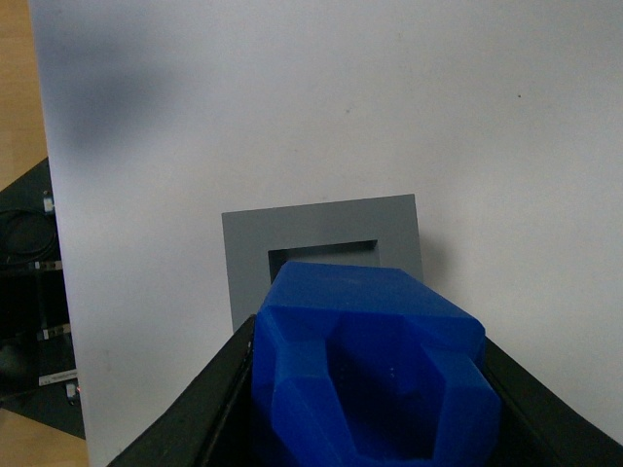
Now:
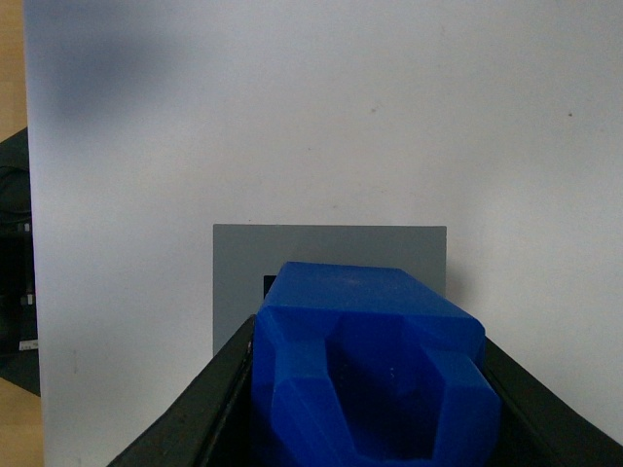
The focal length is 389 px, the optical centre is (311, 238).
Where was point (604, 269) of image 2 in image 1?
[567, 227]
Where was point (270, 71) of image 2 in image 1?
[254, 88]
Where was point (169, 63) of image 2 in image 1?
[166, 91]
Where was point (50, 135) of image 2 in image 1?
[68, 164]
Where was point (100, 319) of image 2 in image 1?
[127, 320]
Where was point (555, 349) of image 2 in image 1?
[533, 302]
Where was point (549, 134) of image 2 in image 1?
[503, 115]
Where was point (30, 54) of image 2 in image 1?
[46, 97]
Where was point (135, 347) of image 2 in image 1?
[161, 342]
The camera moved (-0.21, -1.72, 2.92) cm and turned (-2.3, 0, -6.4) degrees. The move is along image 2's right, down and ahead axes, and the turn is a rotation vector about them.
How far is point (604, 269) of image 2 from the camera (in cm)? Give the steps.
In image 1: (567, 227)
Lens distortion: small
Without the rotation = (567, 227) rotated by (2.3, 0, 6.4) degrees = (568, 240)
Shift in x = 568 - 604 = -36 px
Pixels from centre = 568 - 311 = 257 px
Depth = (focal length · move right - pixels from centre · move ahead) / shift = (389 · (-0.21) - 257 · 2.92) / (-36) = (-81.69 - 750.44) / (-36) = -832.13 / (-36) = 23.1 cm
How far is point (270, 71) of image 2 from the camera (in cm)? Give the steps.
In image 1: (254, 88)
Lens distortion: small
Without the rotation = (254, 88) rotated by (2.3, 0, 6.4) degrees = (271, 64)
Shift in y = 64 - 71 = -7 px, too small to triangulate
Estimated depth ≈ 22.7 cm
